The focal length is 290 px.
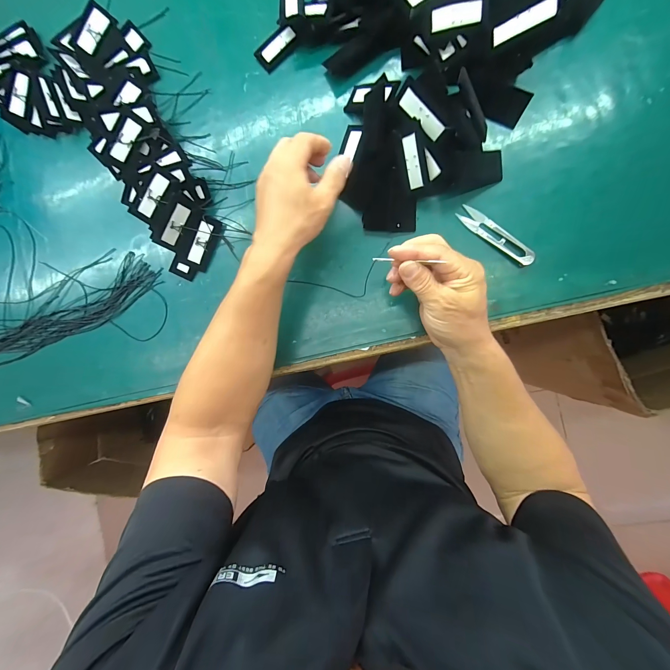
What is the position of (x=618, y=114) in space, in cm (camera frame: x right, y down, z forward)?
(32.3, -25.1, 33.6)

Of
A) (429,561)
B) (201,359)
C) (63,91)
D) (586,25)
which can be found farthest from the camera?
(63,91)

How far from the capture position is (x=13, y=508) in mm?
990

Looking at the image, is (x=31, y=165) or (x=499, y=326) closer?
(x=499, y=326)

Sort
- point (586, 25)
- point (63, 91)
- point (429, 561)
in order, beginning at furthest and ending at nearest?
point (63, 91)
point (586, 25)
point (429, 561)

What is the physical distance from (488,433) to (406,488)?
0.408 feet

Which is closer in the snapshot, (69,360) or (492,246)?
(492,246)

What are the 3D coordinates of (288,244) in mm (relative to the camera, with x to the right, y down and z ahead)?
(-46, -89, 291)

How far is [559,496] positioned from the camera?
31.0cm

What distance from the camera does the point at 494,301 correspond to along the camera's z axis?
0.358 metres

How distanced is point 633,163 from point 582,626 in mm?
452

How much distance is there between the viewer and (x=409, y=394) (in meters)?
0.562

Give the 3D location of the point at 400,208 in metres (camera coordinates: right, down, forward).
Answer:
(0.082, -0.157, 0.366)

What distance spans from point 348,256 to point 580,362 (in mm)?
571

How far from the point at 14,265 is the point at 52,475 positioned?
0.685 m

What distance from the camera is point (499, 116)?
354 mm

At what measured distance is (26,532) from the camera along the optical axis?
1012 millimetres

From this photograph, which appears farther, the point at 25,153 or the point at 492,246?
the point at 25,153

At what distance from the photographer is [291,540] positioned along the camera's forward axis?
243 mm

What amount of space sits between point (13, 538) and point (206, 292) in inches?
50.73

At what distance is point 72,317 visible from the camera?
0.442 metres

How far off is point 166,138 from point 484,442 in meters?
0.589

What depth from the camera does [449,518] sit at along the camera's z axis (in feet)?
0.834
